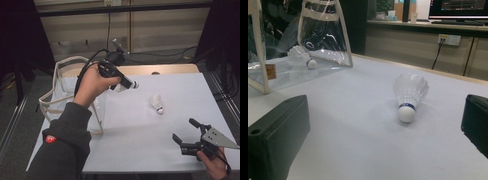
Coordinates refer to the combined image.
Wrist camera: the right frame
### Does the loose shuttlecock at (x=408, y=93) surpass 30 mm in width?
(a) Yes
(b) No
a

### For this image, determine the depth of the loose shuttlecock at (x=408, y=93).
(a) 132 mm
(b) 259 mm
b

